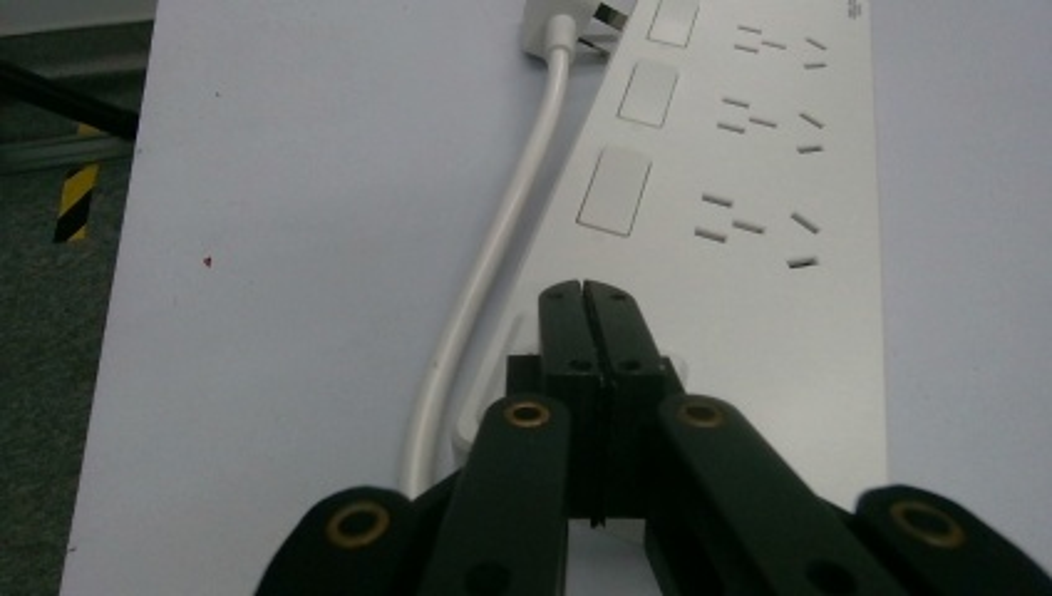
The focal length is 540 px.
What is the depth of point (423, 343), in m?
0.144
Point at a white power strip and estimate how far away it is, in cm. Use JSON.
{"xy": [710, 214], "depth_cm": 14.1}
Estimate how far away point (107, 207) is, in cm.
96.3
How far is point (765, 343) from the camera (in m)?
0.121
